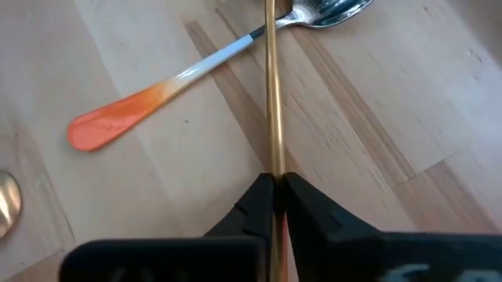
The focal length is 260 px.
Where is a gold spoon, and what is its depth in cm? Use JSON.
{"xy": [11, 200], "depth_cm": 11.9}
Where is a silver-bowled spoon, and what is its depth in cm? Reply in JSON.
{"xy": [100, 125], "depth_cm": 11.9}
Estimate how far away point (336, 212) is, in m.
0.07
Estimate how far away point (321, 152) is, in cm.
11.5
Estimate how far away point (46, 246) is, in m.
0.12
